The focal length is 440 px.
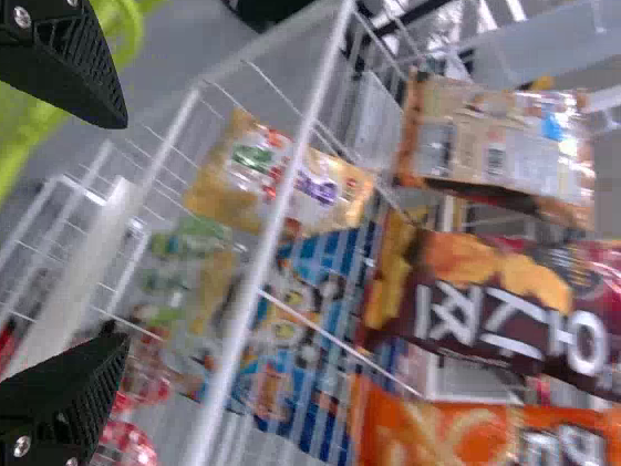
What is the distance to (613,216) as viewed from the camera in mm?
1752

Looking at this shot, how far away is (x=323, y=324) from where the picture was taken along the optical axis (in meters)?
0.479

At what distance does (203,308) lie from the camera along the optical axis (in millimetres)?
514

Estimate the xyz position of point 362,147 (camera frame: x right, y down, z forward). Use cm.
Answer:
(23.7, -39.3, 201.0)

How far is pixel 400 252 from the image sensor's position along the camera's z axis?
40.0cm

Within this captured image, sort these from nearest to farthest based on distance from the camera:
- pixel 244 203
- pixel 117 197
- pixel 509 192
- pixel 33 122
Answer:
pixel 33 122 < pixel 509 192 < pixel 244 203 < pixel 117 197

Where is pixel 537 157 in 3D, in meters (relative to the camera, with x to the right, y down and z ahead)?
(0.228, -0.076, 0.443)

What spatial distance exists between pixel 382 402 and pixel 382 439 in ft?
0.094

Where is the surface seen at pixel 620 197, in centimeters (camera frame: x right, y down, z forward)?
(120.9, -13.9, 172.1)

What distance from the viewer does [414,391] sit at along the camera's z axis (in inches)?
17.39

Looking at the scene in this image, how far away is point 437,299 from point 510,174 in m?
0.166

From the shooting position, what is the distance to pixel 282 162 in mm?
617

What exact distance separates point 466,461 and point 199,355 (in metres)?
0.276

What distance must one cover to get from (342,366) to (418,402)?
0.101m

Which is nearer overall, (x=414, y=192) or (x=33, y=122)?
(x=33, y=122)

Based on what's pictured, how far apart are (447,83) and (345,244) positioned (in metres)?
0.214

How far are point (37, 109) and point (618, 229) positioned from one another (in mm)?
2028

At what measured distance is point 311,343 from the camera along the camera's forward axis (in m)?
0.456

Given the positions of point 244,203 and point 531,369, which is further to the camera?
point 244,203

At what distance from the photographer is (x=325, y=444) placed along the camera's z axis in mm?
391

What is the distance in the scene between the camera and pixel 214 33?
5.416 ft

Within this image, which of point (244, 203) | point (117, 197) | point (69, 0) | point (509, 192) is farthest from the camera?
point (117, 197)
